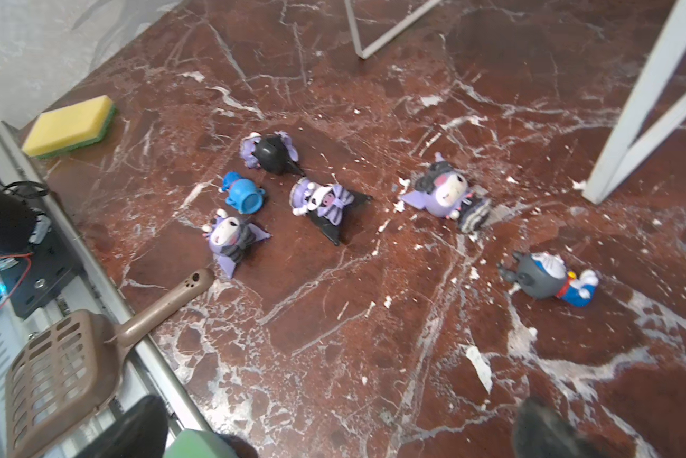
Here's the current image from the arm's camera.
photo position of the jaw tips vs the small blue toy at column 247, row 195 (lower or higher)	Lower.
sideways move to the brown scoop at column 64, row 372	216 mm left.
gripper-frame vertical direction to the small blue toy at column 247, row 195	Down.
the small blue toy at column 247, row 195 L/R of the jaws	Left.
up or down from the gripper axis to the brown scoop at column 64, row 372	Down.
